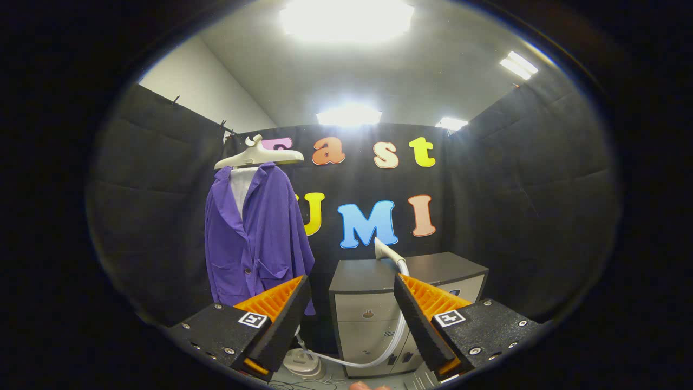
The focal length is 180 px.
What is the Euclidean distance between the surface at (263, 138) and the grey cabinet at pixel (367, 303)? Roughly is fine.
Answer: Measured point to point, the surface at (263, 138) and the grey cabinet at pixel (367, 303) are 1.24m apart.
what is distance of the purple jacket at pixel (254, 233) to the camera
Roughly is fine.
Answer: The purple jacket at pixel (254, 233) appears at a camera distance of 0.48m.
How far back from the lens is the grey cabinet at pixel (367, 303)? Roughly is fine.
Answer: Looking through the camera, the grey cabinet at pixel (367, 303) is about 0.43m away.
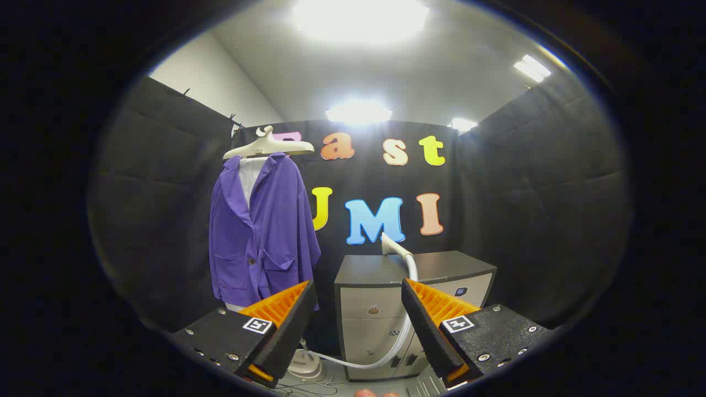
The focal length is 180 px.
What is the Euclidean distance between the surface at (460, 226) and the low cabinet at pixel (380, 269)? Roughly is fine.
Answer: Measured point to point, the surface at (460, 226) and the low cabinet at pixel (380, 269) are 0.79m apart.
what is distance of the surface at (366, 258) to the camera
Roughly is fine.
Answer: The surface at (366, 258) appears at a camera distance of 0.67m.
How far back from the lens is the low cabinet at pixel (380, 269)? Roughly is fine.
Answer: Looking through the camera, the low cabinet at pixel (380, 269) is about 0.55m away.
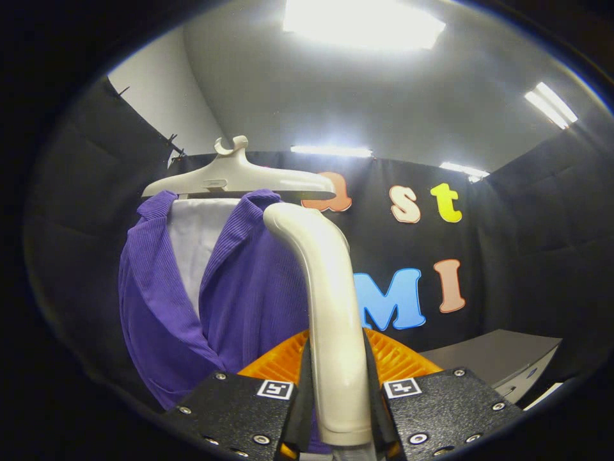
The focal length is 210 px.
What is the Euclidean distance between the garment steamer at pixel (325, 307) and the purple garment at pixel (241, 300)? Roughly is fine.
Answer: Measured point to point, the garment steamer at pixel (325, 307) and the purple garment at pixel (241, 300) are 0.17m apart.
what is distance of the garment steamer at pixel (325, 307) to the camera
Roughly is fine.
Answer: The garment steamer at pixel (325, 307) appears at a camera distance of 0.11m.
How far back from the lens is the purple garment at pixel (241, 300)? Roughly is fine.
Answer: Looking through the camera, the purple garment at pixel (241, 300) is about 0.24m away.
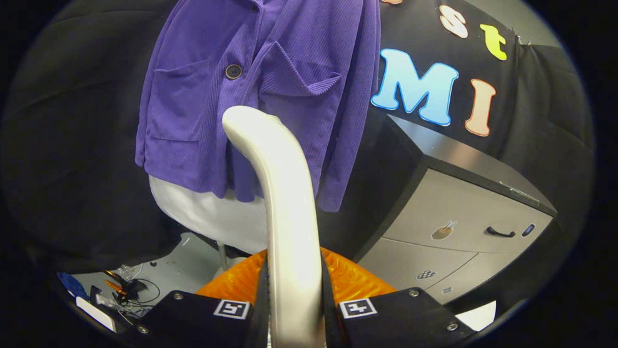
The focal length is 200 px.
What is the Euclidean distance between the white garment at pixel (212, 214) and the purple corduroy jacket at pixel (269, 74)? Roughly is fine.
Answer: Measured point to point, the white garment at pixel (212, 214) and the purple corduroy jacket at pixel (269, 74) are 0.27m apart.
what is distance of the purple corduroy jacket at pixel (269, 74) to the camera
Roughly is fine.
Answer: The purple corduroy jacket at pixel (269, 74) appears at a camera distance of 0.21m.
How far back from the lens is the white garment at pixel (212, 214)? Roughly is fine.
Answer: Looking through the camera, the white garment at pixel (212, 214) is about 0.32m away.
